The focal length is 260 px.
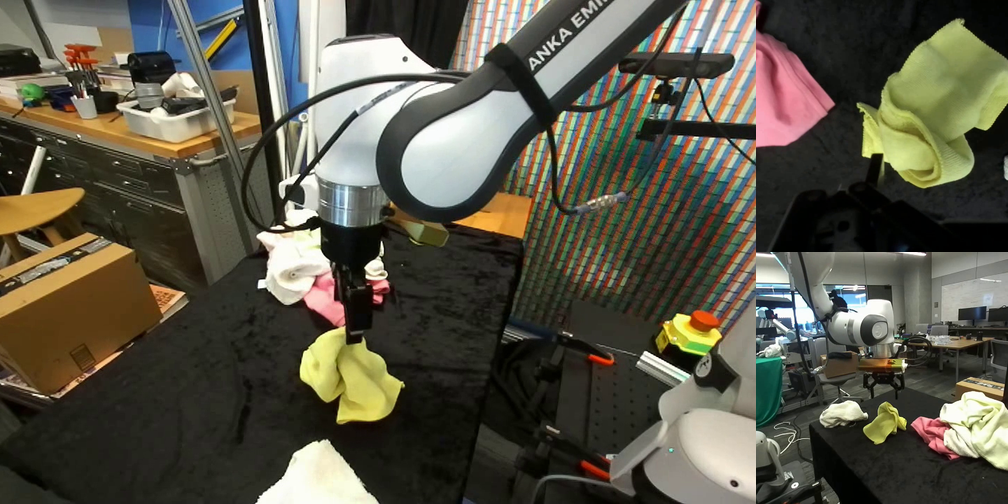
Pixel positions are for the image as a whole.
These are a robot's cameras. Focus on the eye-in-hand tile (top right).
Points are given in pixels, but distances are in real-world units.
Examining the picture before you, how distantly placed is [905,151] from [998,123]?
0.471 ft

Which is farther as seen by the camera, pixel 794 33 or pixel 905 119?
pixel 794 33

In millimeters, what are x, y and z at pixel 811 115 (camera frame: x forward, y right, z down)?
(254, -67, -10)

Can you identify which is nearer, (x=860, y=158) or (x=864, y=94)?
(x=864, y=94)

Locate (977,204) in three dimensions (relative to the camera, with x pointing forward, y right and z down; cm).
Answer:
(34.1, 13.1, 10.8)

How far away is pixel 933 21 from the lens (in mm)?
258

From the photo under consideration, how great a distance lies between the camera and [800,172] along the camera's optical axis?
1.103 ft

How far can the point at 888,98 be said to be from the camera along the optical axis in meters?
0.221

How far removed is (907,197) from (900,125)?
163 mm

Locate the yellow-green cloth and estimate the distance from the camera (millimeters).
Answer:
(950,87), 236 millimeters

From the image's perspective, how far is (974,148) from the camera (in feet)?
1.016

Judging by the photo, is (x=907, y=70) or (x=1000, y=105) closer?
(x=907, y=70)

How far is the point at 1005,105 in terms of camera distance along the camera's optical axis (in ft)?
0.886

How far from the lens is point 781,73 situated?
23.8 cm

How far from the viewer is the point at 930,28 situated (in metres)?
0.261

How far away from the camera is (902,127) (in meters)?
0.213

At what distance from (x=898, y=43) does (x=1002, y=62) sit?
107 millimetres

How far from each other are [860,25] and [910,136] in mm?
133
